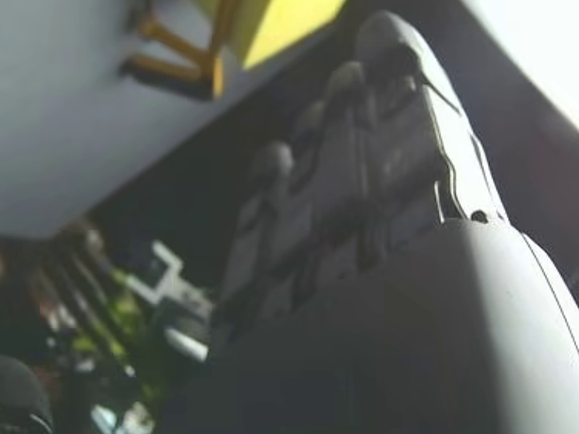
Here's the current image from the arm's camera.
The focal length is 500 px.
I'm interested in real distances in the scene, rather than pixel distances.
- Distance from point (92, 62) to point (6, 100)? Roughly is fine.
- About 8 cm.
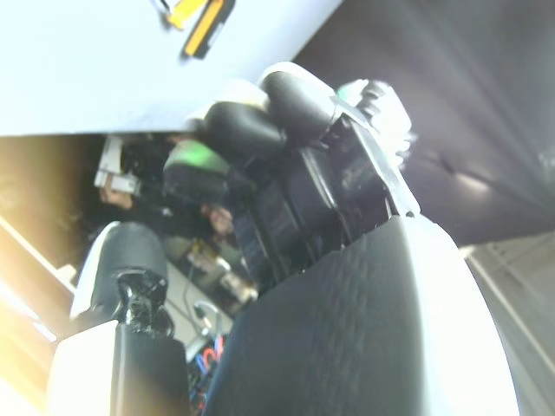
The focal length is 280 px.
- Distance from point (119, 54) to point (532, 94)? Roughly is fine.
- About 91 cm.
